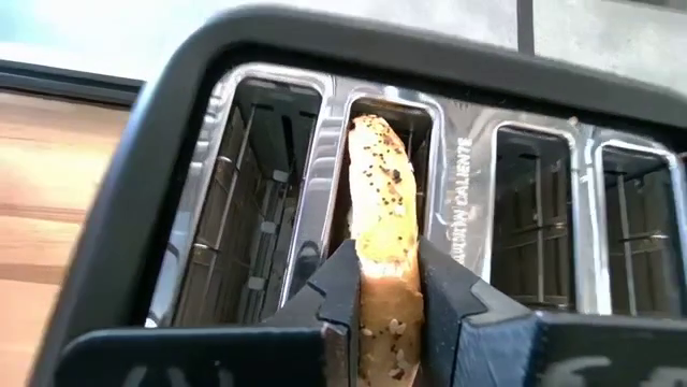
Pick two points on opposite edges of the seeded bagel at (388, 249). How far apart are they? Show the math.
Real size ≈ 1.7 cm
Endpoints: (356, 252), (419, 248)
Size in pixels = √((419 - 356)² + (252 - 248)²) = 63 px
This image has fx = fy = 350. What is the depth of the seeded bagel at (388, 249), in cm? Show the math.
Distance from the camera = focal length × real size / size in pixels = 350 × 1.7 / 63 = 9.4 cm
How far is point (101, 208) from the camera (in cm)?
10.4
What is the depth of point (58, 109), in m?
0.277
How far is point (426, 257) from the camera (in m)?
0.090
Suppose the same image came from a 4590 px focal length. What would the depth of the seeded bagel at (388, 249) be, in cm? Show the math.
Distance from the camera = focal length × real size / size in pixels = 4590 × 1.7 / 63 = 123.9 cm
